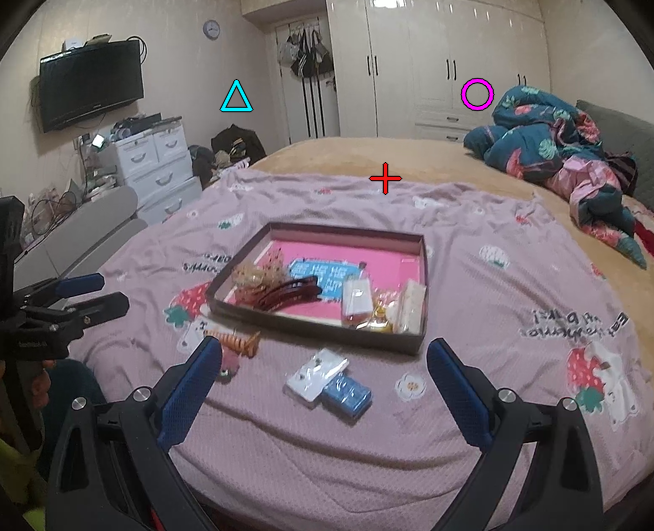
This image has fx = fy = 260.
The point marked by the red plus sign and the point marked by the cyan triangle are 246.4 centimetres apart.
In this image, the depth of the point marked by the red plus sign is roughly 73.6 centimetres.
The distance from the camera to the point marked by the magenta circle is 184.6 centimetres.
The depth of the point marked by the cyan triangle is 224.1 centimetres.
